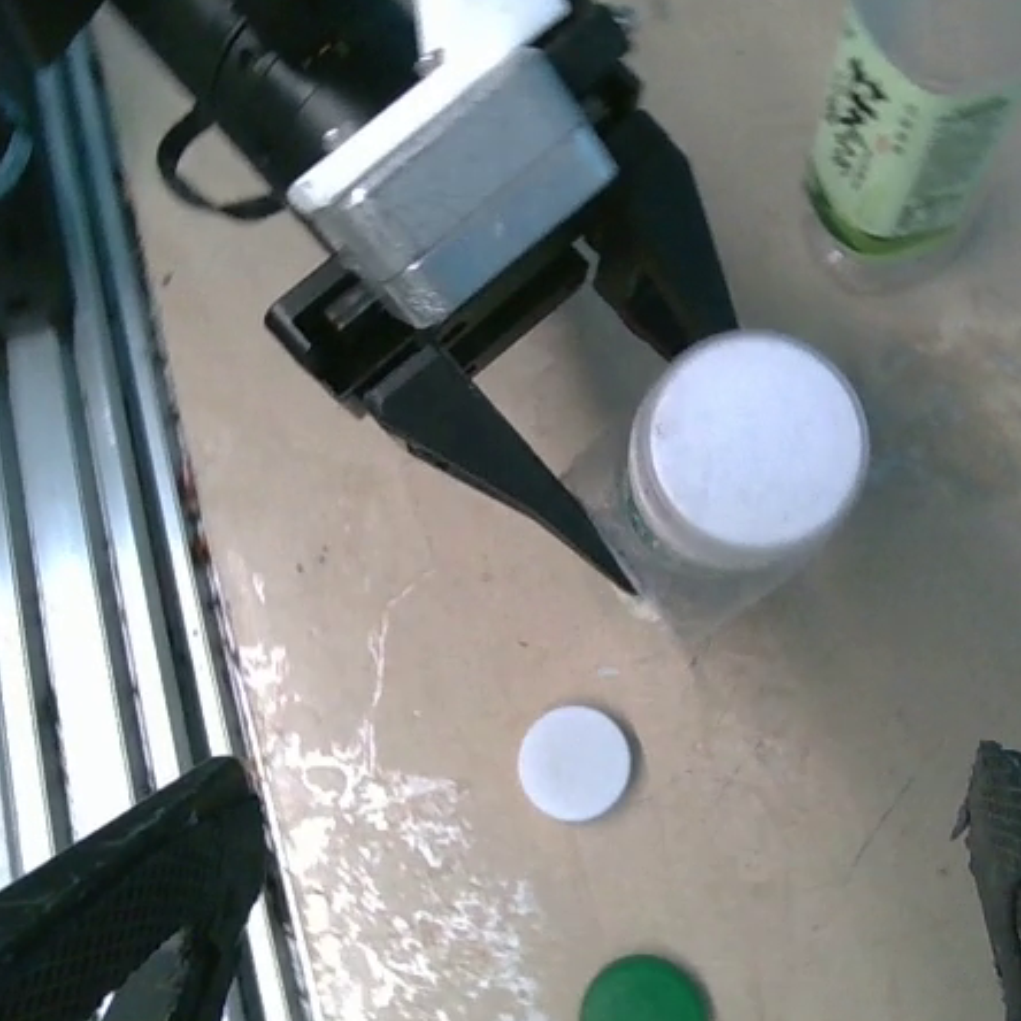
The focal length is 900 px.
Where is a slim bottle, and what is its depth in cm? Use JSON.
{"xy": [953, 28], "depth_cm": 25.9}
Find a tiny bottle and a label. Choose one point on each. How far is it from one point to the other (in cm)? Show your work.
Tiny bottle: pixel (714, 497), depth ≈ 14.7 cm
Label: pixel (902, 152), depth ≈ 29.9 cm
Gap across the image ≈ 14.1 cm
Depth gap = 29.9 − 14.7 = 15.2 cm
Total distance = √(gap across the image² + depth gap²) = √(14.1² + 15.2²) = 20.7 cm
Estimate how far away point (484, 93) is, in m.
0.134
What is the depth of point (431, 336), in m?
0.197
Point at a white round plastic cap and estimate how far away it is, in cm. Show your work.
Pixel: (576, 764)
Opposite edges: (574, 707), (574, 822)
Apparent span = 822 − 707 = 115 px
True span ≈ 3.8 cm
Depth = focal length × true span / apparent span = 900 × 3.8 / 115 = 29.7 cm
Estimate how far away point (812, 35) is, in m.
0.437
